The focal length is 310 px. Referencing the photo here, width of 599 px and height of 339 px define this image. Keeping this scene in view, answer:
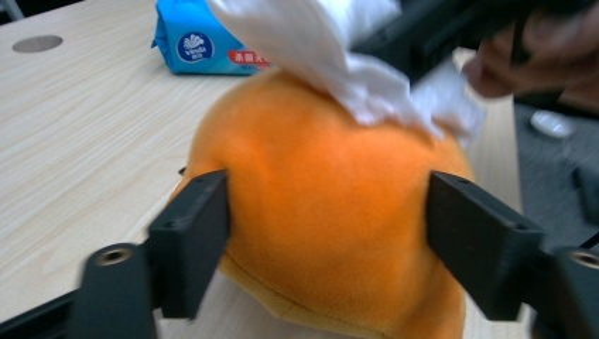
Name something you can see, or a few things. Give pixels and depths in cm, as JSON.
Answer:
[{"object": "orange plush toy", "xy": [325, 212], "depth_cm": 8.2}]

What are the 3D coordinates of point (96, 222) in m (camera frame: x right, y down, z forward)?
(-0.127, 0.033, 0.191)

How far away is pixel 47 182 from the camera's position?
0.212m

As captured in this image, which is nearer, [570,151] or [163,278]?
[163,278]

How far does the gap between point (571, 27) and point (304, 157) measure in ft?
0.332

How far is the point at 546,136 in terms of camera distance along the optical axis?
1334mm

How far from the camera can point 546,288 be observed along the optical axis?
61 mm

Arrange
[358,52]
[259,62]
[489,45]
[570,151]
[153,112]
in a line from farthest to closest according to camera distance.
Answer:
1. [570,151]
2. [259,62]
3. [153,112]
4. [489,45]
5. [358,52]

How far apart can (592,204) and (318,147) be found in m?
1.436

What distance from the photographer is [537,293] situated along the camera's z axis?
6.4 centimetres

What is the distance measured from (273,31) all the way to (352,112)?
0.029 meters

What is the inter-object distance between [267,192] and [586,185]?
1512 mm

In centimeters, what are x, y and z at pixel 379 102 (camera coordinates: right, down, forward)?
(2.1, -1.8, 8.2)

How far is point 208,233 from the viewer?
7.5 cm

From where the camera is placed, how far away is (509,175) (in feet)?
0.779

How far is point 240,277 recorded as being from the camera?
0.092 m

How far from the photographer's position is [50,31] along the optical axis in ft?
1.258

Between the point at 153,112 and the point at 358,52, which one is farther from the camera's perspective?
the point at 153,112
